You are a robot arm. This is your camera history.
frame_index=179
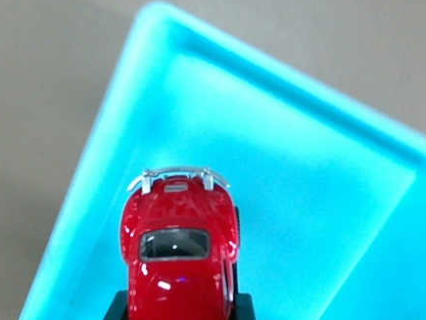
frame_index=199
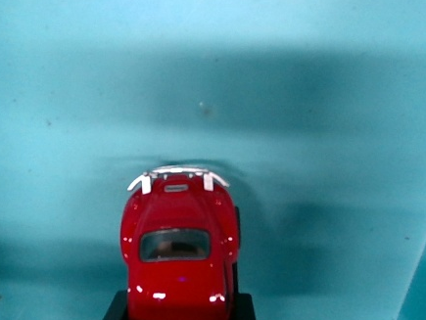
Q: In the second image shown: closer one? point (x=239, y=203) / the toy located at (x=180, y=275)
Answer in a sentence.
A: It looks like the toy located at (x=180, y=275) is nearer.
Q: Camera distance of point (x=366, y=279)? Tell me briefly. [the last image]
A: About 18.7 centimeters.
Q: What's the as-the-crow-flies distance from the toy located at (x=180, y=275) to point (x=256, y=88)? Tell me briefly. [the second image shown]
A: Roughly 8.1 centimeters in a straight line.
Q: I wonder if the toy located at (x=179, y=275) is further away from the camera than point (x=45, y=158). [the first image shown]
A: No.
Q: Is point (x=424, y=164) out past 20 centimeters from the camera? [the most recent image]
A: No.
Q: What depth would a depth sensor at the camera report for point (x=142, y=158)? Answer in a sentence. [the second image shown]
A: The camera is 17.2 centimeters from point (x=142, y=158).
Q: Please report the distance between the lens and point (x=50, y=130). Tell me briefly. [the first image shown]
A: Estimated at 32.2 centimeters.
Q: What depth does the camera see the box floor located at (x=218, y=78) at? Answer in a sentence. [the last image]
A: I'd estimate 15.7 centimeters.
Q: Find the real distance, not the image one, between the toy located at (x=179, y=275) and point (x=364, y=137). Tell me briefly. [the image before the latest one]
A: 22.8 centimeters or so.
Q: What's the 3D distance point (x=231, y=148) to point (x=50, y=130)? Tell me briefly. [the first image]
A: Approximately 15.5 centimeters.
